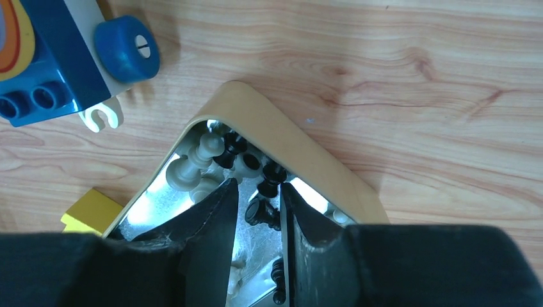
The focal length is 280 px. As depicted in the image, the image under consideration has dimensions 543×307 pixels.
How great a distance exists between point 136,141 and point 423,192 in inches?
6.57

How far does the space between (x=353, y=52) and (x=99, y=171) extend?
16.0 centimetres

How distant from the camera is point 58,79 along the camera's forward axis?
0.094 metres

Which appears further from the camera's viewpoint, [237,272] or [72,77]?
[237,272]

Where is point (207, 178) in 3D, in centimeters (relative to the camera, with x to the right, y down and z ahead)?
(-3.4, 1.5, 15.2)

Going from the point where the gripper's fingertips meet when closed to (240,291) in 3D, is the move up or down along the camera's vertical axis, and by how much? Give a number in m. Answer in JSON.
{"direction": "down", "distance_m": 0.086}

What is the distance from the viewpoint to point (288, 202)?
0.356 ft

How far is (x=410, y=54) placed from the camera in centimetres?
12.4

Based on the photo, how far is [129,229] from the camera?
0.606 feet

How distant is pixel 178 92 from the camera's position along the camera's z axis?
5.57 inches

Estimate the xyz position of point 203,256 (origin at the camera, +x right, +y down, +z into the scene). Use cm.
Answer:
(-1.8, 2.9, 7.7)

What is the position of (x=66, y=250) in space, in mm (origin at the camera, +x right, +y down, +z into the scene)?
(-25, 12, 33)

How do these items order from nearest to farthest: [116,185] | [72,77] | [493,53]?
[72,77] → [493,53] → [116,185]

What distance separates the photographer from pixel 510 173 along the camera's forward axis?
147 mm

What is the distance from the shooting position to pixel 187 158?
137 millimetres

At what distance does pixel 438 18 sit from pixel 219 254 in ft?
0.434

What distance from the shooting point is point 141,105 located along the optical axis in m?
0.146

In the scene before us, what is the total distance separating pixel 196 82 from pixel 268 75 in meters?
0.036

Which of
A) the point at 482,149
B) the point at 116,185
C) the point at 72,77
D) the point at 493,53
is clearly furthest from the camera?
the point at 116,185

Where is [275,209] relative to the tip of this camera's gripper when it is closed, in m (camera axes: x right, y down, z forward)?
(0.010, 0.016, 0.013)

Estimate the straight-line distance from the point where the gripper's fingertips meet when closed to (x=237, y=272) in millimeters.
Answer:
80

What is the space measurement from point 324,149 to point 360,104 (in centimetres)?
2.9

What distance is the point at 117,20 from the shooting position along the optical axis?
113 millimetres

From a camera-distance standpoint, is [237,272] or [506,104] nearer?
[506,104]

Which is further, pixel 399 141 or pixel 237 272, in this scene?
pixel 237 272

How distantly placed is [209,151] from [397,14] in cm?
10.3

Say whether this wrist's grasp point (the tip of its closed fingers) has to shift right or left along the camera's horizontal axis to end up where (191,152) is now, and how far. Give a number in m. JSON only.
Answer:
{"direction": "left", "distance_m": 0.032}
